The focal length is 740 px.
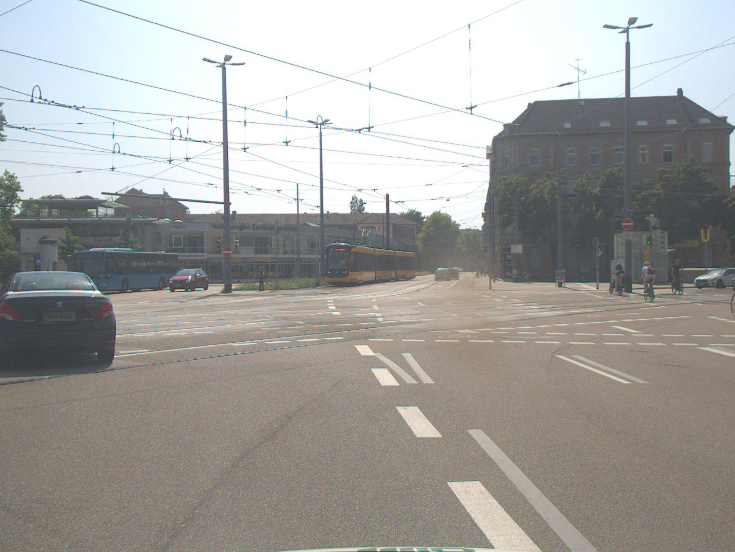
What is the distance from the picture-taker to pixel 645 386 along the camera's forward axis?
9944mm

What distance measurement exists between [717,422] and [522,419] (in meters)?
2.04

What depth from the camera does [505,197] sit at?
73555mm

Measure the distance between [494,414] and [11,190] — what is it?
68238 mm

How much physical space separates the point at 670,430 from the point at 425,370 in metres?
4.28

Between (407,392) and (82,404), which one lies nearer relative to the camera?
(82,404)

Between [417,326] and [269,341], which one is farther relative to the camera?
[417,326]

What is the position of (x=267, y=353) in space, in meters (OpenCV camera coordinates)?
(-1.74, 1.28, 12.84)

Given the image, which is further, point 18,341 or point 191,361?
point 191,361

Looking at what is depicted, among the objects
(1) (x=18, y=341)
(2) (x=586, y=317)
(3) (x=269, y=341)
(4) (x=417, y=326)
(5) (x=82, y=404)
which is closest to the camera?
(5) (x=82, y=404)

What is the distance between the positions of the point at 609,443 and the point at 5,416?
5942 millimetres

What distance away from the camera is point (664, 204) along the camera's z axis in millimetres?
71182

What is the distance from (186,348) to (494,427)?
8.02 metres

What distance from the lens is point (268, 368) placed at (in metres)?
11.1

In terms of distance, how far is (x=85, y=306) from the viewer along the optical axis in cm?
1090

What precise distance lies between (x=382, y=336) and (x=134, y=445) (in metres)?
9.67

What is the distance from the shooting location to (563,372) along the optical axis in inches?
437

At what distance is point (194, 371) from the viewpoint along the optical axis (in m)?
10.8

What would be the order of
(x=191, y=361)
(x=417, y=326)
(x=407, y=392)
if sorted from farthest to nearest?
(x=417, y=326) > (x=191, y=361) > (x=407, y=392)

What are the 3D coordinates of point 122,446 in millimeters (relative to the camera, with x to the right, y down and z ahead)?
(-2134, 1416, 6505)

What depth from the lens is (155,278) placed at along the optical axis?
57730 millimetres

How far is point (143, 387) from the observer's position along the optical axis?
9475 mm

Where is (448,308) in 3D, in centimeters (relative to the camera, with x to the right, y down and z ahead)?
(284, 110, 2620)
